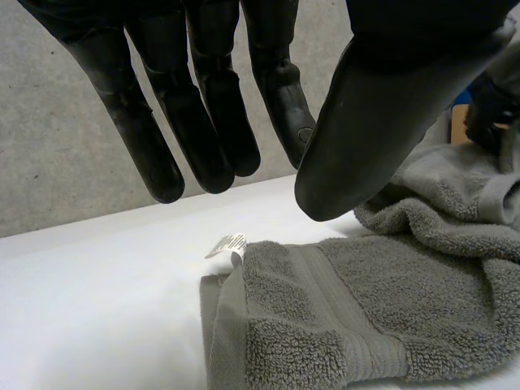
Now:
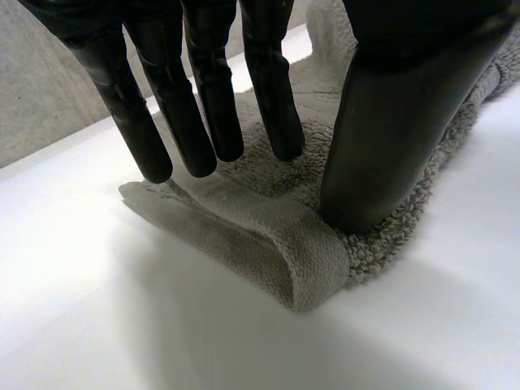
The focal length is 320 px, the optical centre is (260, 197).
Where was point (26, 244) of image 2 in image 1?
[111, 317]
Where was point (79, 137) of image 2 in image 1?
[146, 215]
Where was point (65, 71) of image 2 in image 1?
hidden
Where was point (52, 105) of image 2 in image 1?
[133, 182]
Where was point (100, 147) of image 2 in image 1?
[168, 236]
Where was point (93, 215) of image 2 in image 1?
[167, 309]
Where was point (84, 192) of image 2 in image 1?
[157, 281]
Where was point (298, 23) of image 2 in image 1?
hidden
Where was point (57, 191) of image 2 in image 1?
[132, 270]
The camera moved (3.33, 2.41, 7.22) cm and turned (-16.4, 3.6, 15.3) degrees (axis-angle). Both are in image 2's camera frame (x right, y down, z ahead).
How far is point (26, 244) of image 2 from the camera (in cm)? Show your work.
In image 1: (111, 317)
Lens distortion: small
With the camera's turn undone = (111, 317) rotated by (16.4, -3.6, -15.3) degrees = (122, 258)
Shift in x = 122 − 26 = 96 px
Pixels from centre = 122 − 260 = -138 px
Depth = (focal length × move right − pixels from centre × move ahead) ÷ shift = (320 × 3.33 − (-138) × 7.22) ÷ 96 = (1065.6 − (-996.36)) ÷ 96 = 2061.96 ÷ 96 = 21.5 cm
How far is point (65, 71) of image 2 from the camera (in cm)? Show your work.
In image 1: hidden, so can't triangulate
Estimated depth ≈ 56.7 cm
